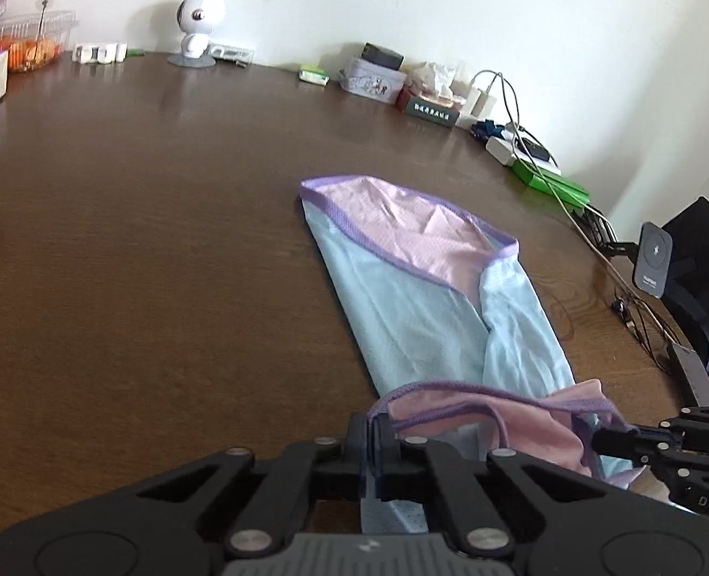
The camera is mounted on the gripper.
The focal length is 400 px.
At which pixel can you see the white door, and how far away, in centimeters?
Not in view.
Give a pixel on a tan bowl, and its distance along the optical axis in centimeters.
Tan bowl not visible.
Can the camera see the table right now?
Yes.
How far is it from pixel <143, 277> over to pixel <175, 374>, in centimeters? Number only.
7.1
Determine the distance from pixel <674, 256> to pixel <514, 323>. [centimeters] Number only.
81.5
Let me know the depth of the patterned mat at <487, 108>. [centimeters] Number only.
No patterned mat in this image.
